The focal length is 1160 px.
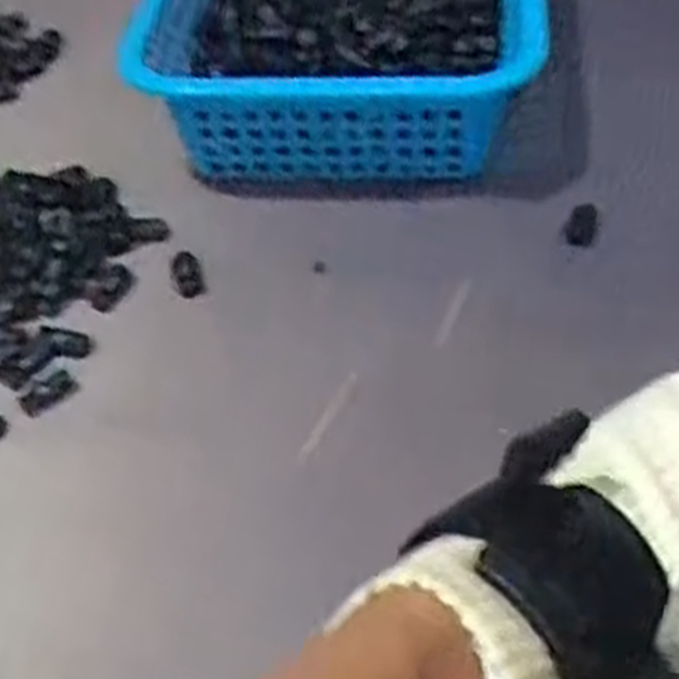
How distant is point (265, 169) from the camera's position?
64.9cm

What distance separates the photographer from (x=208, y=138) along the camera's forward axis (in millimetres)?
633

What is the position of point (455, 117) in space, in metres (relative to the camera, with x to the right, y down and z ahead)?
(0.059, -0.112, 0.600)

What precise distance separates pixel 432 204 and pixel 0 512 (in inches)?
11.10

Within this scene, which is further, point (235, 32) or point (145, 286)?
point (235, 32)

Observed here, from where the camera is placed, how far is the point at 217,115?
61.7 centimetres

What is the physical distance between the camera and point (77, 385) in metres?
0.556

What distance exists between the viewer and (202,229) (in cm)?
62.5

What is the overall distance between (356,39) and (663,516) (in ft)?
1.514

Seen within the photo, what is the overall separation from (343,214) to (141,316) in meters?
0.124

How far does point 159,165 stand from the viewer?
0.659m

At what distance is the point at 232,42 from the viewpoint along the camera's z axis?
0.677 metres

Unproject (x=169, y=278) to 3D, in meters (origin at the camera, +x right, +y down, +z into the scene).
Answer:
(-0.088, -0.031, 0.603)

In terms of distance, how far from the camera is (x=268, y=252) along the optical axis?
0.617 m

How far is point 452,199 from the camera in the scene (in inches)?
25.13

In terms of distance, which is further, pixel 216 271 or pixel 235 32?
pixel 235 32

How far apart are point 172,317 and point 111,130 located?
0.162 m

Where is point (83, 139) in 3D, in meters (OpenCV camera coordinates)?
(-0.152, -0.117, 0.698)

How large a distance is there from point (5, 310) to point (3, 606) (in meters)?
0.182

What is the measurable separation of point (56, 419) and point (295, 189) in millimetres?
196
